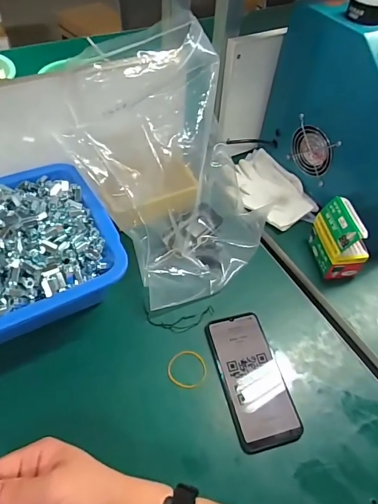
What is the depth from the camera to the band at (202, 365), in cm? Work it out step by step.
Edges: (166, 370), (206, 370)
Actual size parallel to the image plane ≈ 4.9 cm
Size in the image = 206 − 166 = 40 px
Focal length ≈ 380 px
Distance = focal length × actual size / size in the image = 380 × 4.9 / 40 = 46.6 cm
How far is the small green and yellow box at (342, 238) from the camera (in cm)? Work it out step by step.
Edges: (338, 196), (338, 280)
Actual size parallel to the image plane ≈ 12.3 cm
Size in the image = 280 − 196 = 84 px
Distance = focal length × actual size / size in the image = 380 × 12.3 / 84 = 55.6 cm
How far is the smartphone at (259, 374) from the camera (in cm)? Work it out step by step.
Edges: (234, 316), (275, 447)
Actual size parallel to the image plane ≈ 16.6 cm
Size in the image = √((275 − 234)² + (447 − 316)²) = 137 px
Distance = focal length × actual size / size in the image = 380 × 16.6 / 137 = 46.0 cm
